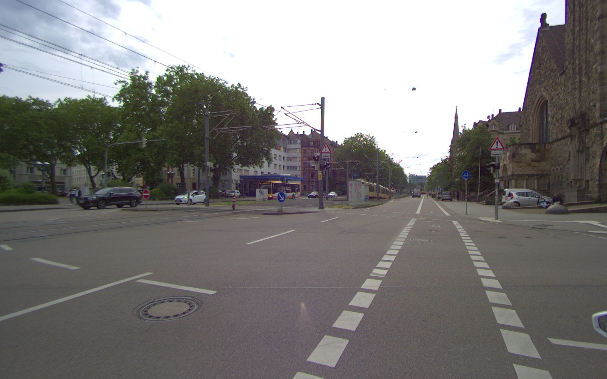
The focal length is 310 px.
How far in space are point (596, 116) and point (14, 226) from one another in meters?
37.1

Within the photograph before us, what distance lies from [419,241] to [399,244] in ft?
3.53

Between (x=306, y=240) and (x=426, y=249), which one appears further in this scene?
(x=306, y=240)

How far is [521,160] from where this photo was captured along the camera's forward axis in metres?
35.7

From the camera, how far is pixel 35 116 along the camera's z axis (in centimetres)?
5143

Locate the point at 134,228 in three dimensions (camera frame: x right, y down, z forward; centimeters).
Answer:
(-561, 117, 1021)

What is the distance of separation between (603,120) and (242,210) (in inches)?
1100

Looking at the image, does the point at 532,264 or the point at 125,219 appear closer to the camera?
the point at 532,264

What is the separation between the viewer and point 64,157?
66.4 metres

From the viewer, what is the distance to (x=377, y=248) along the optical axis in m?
7.67

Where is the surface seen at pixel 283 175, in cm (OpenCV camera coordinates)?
(-508, -348, 7003)

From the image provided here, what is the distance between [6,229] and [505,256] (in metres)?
14.2

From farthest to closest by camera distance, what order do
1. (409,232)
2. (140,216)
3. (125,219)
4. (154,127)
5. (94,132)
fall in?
(94,132), (154,127), (140,216), (125,219), (409,232)

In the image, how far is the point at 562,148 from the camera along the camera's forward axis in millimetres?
30954

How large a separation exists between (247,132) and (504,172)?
39.0 metres

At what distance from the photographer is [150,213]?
1606cm

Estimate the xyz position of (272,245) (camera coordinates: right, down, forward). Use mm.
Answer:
(-828, 1304, 7817)

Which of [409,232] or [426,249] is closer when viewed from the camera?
[426,249]

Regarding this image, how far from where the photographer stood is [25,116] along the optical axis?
50.2m

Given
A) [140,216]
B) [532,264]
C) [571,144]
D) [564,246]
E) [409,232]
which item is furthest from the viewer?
[571,144]

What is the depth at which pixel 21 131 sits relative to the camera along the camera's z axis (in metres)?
49.6

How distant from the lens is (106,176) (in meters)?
29.5

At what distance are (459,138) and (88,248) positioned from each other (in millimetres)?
61462
